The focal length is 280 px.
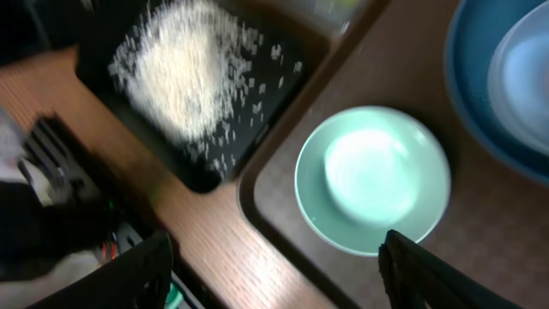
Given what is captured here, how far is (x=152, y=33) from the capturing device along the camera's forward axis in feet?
1.199

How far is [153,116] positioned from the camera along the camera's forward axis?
356 mm

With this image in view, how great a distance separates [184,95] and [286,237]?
8.13 inches

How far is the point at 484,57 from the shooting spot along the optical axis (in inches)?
9.25

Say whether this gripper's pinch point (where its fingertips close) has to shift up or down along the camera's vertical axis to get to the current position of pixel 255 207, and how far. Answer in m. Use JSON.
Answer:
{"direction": "down", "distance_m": 0.024}

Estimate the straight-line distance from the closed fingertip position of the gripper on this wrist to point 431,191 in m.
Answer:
0.180

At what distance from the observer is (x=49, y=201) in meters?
0.370

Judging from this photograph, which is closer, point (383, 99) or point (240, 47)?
point (383, 99)

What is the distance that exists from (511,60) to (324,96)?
15.9cm

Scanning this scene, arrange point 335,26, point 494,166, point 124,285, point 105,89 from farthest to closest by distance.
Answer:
1. point 105,89
2. point 335,26
3. point 494,166
4. point 124,285

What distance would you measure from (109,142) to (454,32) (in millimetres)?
410

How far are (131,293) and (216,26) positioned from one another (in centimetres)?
32.6

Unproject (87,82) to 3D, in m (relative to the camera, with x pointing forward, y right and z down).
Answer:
(0.369, -0.246, -0.094)

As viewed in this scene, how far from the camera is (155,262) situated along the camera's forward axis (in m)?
0.083

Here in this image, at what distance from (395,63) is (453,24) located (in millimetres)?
61

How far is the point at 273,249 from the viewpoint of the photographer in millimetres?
287

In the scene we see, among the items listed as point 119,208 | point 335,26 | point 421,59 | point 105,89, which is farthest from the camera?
point 105,89

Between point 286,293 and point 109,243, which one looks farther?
point 109,243

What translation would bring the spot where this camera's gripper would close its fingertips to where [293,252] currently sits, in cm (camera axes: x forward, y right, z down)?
(19.3, 2.3, 6.8)

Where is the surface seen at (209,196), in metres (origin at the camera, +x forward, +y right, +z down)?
(0.328, -0.073, 0.050)

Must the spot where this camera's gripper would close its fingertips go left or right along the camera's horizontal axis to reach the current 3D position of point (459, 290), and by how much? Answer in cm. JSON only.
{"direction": "right", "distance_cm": 4.0}

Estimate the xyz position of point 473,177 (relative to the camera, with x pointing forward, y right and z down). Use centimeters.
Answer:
(24.1, 17.7, 2.1)

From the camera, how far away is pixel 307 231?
0.285 m

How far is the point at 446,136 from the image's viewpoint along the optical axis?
0.821 ft

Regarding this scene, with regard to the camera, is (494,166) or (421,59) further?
(421,59)

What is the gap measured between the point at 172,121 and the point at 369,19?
0.817ft

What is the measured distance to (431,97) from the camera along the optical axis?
0.256 meters
